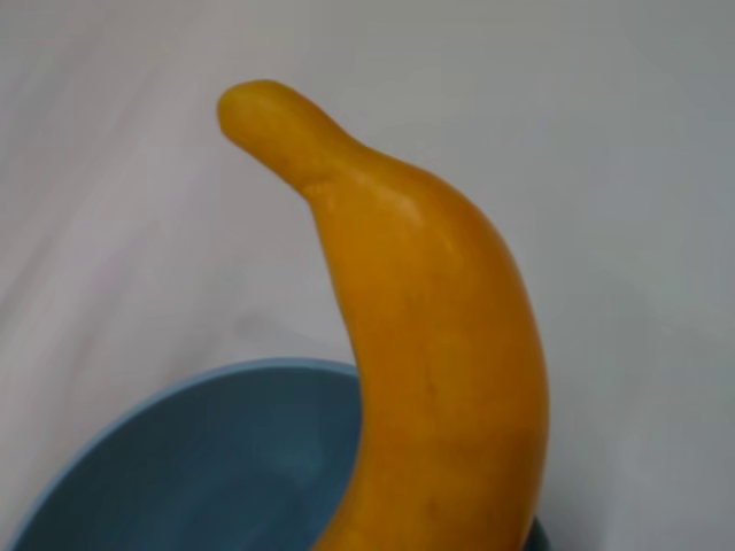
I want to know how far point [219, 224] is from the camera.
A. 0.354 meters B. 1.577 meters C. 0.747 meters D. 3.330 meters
A
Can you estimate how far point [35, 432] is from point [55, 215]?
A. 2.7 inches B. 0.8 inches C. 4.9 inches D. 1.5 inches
C
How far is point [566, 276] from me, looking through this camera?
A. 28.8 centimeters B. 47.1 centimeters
A
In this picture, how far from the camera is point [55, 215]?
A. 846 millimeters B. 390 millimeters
B
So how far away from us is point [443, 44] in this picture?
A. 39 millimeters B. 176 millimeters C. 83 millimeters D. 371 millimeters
D
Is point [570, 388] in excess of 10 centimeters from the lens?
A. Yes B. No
A
